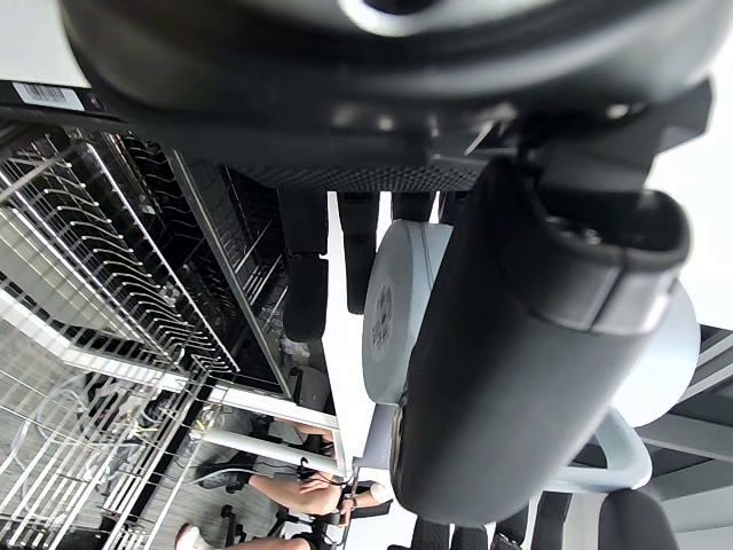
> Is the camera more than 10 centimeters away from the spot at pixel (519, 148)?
no
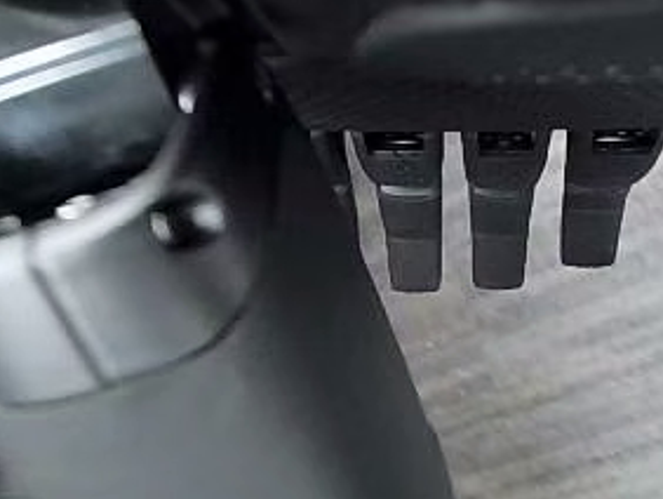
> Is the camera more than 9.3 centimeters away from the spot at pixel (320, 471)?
no
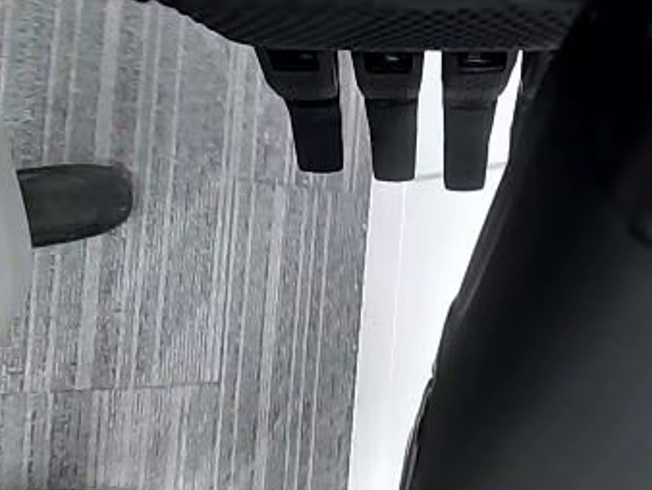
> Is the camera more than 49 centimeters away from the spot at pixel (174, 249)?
yes
